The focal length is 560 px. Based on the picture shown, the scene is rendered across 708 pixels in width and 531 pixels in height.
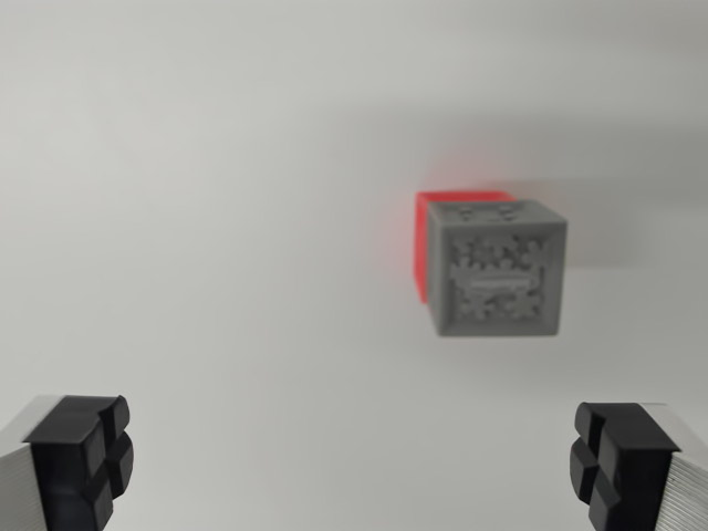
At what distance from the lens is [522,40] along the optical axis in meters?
0.320

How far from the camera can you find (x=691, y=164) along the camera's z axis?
33.9cm

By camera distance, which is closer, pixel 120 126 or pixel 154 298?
pixel 120 126

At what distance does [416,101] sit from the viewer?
330mm

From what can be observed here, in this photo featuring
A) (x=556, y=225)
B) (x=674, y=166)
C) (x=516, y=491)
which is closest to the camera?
(x=556, y=225)

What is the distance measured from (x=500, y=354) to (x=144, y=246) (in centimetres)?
24.1

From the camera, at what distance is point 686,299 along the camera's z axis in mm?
363

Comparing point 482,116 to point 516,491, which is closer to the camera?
point 482,116

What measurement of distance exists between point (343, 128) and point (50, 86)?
172 millimetres

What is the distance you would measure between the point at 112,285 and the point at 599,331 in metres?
0.317

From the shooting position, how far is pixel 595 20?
318 mm

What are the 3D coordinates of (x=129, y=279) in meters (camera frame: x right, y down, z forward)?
(-0.149, 0.008, 0.360)

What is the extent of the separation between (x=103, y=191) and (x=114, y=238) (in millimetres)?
29

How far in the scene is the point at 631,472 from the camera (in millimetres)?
91

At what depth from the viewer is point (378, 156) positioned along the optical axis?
33.9 centimetres

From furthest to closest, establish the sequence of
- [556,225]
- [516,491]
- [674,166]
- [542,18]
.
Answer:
[516,491]
[674,166]
[542,18]
[556,225]

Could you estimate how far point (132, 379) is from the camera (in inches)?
14.97

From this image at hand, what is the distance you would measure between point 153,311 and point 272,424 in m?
0.112

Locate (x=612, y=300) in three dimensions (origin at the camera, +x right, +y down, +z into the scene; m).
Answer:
(0.161, 0.021, 0.363)

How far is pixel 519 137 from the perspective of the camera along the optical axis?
0.336 meters

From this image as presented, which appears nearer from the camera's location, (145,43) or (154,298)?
(145,43)

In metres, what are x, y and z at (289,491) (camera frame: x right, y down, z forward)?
(-0.052, 0.162, 0.405)
